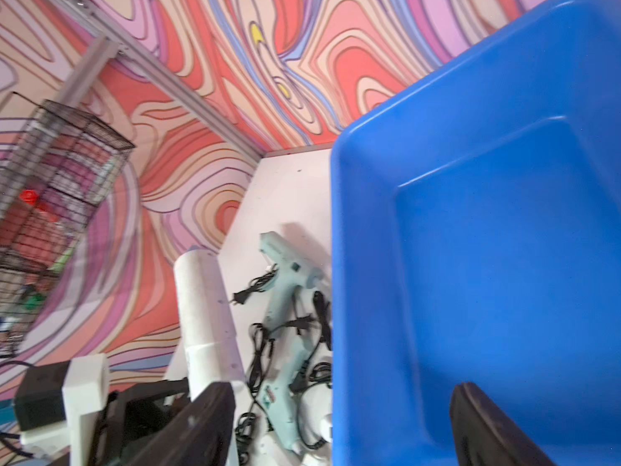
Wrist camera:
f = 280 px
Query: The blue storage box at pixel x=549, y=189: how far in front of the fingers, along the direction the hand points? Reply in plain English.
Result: Depth-wise, along the approach, the blue storage box at pixel x=549, y=189 lies in front of the fingers by 26.0 cm.
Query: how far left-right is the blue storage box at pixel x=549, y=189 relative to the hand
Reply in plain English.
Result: The left/right gap between the gripper fingers and the blue storage box at pixel x=549, y=189 measures 23.6 cm right.
